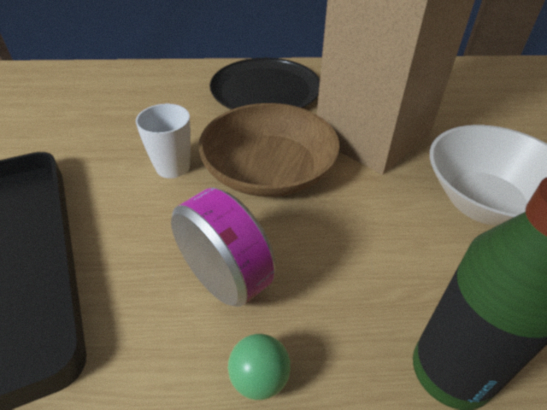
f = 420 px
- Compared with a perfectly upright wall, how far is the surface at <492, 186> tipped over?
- 90 deg
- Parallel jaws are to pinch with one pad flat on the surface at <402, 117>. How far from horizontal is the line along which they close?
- 1 deg
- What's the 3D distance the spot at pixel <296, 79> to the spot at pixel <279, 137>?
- 14 centimeters
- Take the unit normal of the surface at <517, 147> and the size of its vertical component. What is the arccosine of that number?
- 56 deg
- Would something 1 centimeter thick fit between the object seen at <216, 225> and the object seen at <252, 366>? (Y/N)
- Y
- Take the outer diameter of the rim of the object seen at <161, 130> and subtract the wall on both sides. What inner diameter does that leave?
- 5 centimeters
